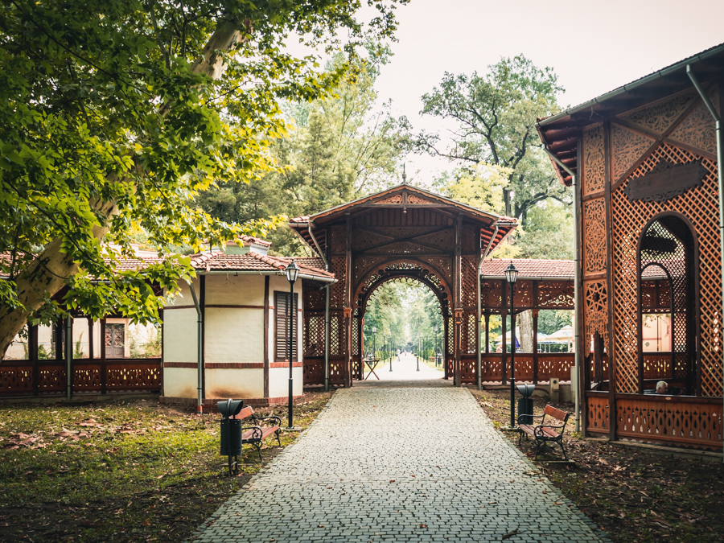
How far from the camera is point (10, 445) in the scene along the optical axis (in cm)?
1051

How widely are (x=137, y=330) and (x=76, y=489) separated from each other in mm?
23635

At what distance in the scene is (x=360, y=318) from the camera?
840 inches

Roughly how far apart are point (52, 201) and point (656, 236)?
446 inches

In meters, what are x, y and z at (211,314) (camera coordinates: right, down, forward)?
(-3.73, 1.07, 15.30)

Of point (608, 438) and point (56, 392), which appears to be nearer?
point (608, 438)

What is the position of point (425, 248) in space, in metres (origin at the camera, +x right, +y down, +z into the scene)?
(1.98, -0.70, 18.34)

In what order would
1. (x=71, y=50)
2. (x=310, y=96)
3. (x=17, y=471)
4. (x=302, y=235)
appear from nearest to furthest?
(x=71, y=50) → (x=17, y=471) → (x=310, y=96) → (x=302, y=235)

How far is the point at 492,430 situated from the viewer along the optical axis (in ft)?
36.4

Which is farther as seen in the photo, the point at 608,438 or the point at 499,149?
the point at 499,149

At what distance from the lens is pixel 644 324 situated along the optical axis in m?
24.2

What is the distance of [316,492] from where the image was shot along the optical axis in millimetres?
7066

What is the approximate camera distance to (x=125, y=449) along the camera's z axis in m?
10.3

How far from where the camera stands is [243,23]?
420 inches

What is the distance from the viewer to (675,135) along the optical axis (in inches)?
357

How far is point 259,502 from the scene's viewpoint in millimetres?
6710

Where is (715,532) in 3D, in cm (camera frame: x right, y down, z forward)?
(333, 246, 541)

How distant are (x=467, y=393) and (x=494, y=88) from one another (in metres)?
22.5

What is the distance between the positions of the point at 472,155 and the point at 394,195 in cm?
1870

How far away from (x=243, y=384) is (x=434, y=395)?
16.4 feet

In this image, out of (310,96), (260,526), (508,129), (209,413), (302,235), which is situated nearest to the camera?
(260,526)

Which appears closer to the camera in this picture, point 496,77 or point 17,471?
point 17,471

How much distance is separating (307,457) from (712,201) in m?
7.19
